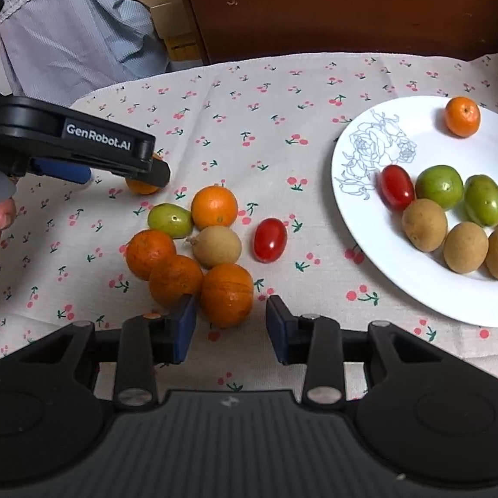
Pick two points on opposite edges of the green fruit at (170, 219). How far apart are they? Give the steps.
Physical span ≈ 3.2 cm
Opposite edges: (150, 210), (192, 230)
Span in the image = sqrt((192 - 150)^2 + (230 - 210)^2) = 47 px
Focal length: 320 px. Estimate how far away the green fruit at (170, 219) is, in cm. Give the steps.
Depth = focal length * physical span / span in the image = 320 * 3.2 / 47 = 21.8 cm
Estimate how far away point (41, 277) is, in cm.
22.9
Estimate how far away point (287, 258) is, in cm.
19.1
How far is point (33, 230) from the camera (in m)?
0.266
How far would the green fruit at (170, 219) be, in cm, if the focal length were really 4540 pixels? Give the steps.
Depth = focal length * physical span / span in the image = 4540 * 3.2 / 47 = 309.1 cm
